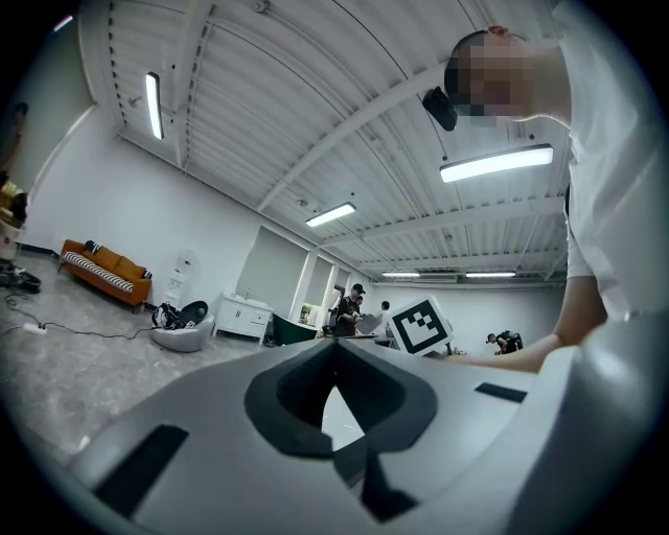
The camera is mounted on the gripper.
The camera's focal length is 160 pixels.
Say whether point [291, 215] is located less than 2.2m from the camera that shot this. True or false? false
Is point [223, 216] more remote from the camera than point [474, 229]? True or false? true
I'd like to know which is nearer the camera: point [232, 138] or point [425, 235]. point [232, 138]
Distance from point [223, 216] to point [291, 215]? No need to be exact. 1.5m
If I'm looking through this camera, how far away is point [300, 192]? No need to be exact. 2.7m
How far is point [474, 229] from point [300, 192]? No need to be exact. 3.3m
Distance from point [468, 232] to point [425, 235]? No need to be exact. 0.8m
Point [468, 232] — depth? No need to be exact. 2.4m
